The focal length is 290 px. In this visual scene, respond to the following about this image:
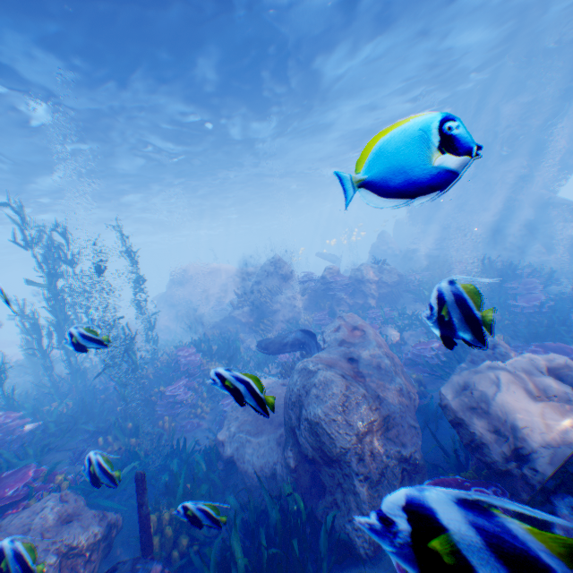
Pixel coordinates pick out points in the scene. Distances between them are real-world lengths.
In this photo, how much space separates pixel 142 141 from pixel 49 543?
59.9 feet

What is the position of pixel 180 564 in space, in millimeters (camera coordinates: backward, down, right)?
(-4695, 4556, -1739)

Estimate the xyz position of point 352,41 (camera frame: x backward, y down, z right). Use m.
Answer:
(-12.08, -10.32, 2.77)

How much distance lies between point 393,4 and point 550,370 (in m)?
13.2

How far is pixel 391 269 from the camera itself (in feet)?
47.1

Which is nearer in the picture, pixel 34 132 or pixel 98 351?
pixel 98 351

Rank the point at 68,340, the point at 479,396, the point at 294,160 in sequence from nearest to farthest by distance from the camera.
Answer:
the point at 68,340
the point at 479,396
the point at 294,160

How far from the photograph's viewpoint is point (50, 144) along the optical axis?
1526cm

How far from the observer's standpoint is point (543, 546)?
475mm

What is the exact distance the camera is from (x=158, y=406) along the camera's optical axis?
9.98 m

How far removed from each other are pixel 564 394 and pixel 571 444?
88 cm

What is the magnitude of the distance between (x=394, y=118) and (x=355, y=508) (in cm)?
2358

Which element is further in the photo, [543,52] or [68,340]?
[543,52]

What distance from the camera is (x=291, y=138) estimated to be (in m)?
20.6

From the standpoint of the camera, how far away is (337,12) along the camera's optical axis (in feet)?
34.2

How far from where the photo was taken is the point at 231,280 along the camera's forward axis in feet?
80.2

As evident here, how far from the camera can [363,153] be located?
4.59 ft

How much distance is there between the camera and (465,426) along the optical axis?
4191mm

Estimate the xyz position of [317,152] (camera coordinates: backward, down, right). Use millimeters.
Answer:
(-24625, -11504, 2655)

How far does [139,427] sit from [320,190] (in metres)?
37.3

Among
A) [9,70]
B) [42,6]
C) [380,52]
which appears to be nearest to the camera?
[42,6]

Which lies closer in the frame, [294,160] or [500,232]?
[500,232]

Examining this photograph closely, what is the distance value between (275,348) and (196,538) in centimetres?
532
